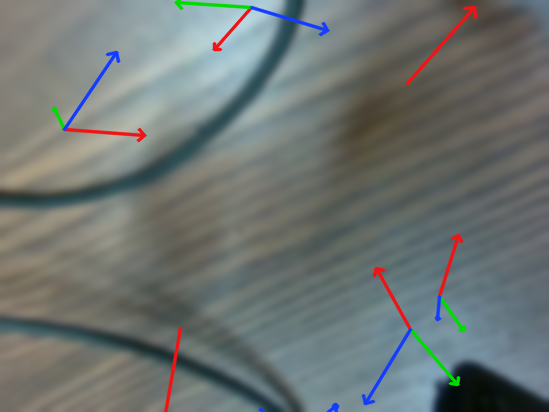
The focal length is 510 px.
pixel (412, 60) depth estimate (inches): 6.0
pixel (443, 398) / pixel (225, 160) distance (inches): 3.6
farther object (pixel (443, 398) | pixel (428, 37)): pixel (428, 37)
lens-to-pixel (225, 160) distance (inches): 6.4
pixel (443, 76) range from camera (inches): 6.0
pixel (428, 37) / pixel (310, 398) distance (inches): 4.8
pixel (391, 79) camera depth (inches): 6.0
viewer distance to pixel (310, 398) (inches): 7.2
